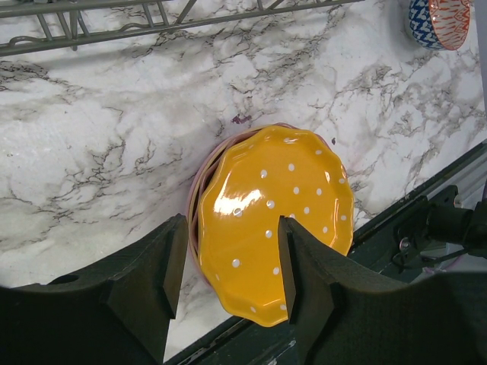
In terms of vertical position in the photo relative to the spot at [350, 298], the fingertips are further up.
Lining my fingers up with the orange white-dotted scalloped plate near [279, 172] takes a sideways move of 1.6 inches right.
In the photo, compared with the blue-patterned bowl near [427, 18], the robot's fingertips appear lower.
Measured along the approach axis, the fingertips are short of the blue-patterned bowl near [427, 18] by 14.3 inches.
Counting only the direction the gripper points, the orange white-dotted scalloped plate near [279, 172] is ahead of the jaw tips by 4.9 inches.
